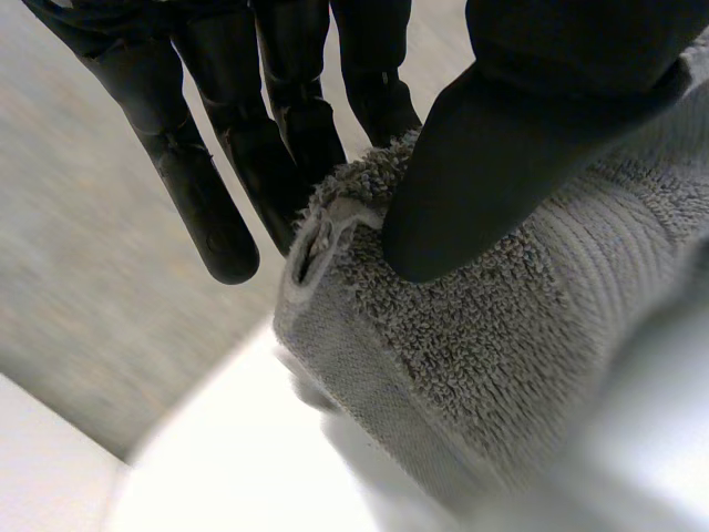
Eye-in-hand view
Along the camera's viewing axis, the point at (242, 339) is 68.7 centimeters out.
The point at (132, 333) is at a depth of 63.3 centimeters.
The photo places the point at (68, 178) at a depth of 58.4 centimeters.
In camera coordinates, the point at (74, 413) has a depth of 61.9 centimeters.
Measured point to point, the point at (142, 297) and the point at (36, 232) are 15.8 centimeters apart.
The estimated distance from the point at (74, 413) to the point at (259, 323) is 28.9 centimeters.
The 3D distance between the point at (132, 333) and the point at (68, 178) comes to 23.0 centimeters.
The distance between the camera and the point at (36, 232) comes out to 57.9 centimeters.
